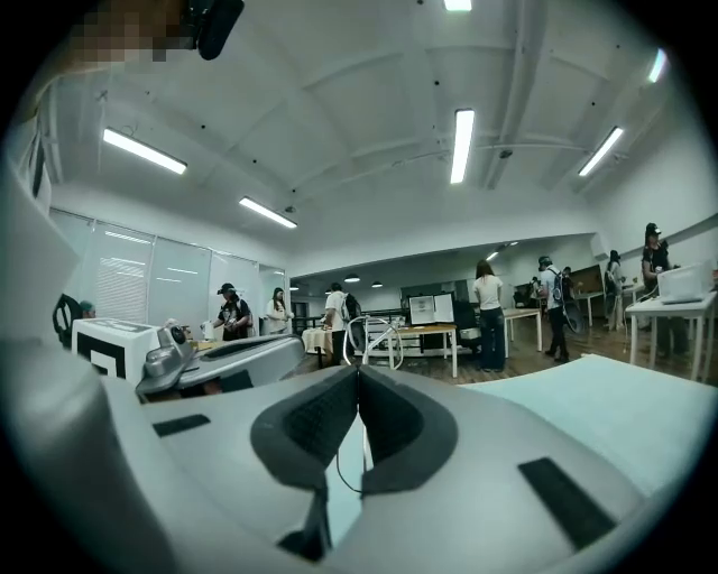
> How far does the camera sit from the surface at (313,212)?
159.7 inches
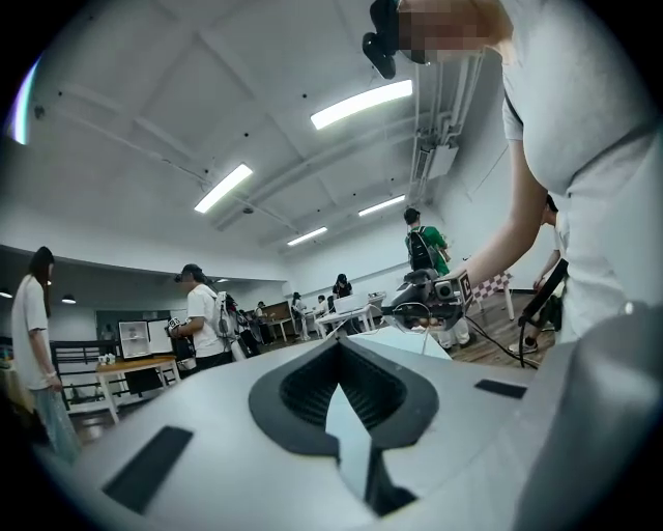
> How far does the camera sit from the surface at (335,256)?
203.7 inches
